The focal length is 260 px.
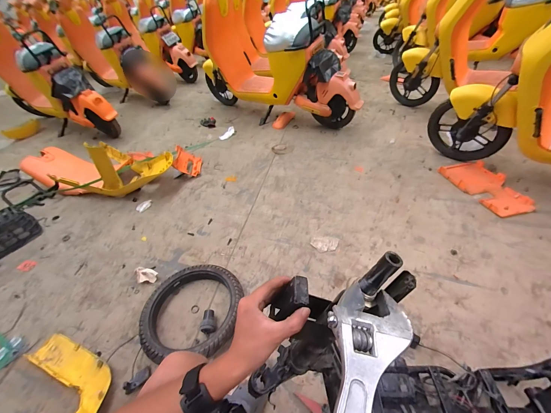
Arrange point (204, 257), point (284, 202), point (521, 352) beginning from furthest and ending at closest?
point (284, 202)
point (204, 257)
point (521, 352)

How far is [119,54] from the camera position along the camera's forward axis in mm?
2236

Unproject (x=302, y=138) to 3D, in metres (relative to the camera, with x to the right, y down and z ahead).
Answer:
(0.198, -0.497, 1.864)

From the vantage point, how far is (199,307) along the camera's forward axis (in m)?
0.957

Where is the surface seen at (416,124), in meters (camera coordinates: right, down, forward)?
(1.024, -0.593, 1.858)

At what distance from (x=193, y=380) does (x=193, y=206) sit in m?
1.131

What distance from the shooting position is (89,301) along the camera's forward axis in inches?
38.67

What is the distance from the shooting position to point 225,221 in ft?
4.268

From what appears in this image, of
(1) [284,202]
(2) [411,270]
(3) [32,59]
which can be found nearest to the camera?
(2) [411,270]

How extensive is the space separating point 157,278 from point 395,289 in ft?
3.185

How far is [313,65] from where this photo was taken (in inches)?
62.53

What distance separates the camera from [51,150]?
1504 mm

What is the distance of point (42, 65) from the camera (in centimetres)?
170.8

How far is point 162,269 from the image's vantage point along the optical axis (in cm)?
107.6

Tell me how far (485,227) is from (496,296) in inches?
13.55

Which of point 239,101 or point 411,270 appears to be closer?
point 411,270

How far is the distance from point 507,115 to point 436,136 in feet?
1.131

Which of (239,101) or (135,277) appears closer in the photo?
(135,277)

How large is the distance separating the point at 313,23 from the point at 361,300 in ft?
5.458

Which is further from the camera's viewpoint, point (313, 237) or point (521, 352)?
point (313, 237)

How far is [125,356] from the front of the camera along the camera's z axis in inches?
33.20

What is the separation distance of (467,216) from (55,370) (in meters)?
1.679

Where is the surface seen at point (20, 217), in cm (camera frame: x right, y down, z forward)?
(-114.7, 5.1, 115.0)
